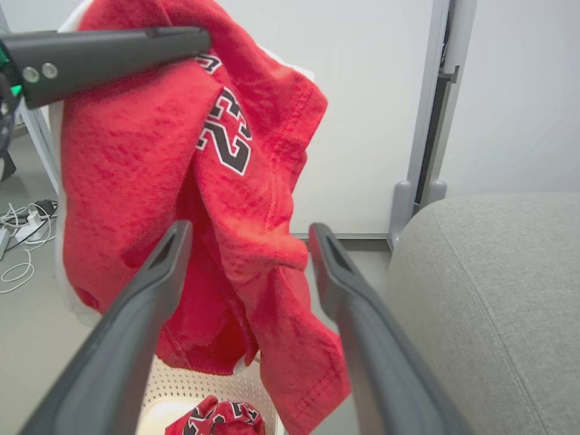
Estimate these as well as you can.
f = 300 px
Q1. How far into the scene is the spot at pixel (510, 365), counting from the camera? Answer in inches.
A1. ~10.3 in.

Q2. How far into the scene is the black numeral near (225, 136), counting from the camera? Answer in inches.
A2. ~4.8 in.

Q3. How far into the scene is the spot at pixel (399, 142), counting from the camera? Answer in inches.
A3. ~28.5 in.

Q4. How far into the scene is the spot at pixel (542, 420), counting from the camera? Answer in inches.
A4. ~8.7 in.

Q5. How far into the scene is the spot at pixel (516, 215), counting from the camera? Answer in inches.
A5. ~16.3 in.

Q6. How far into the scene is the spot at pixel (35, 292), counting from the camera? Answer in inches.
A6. ~30.9 in.

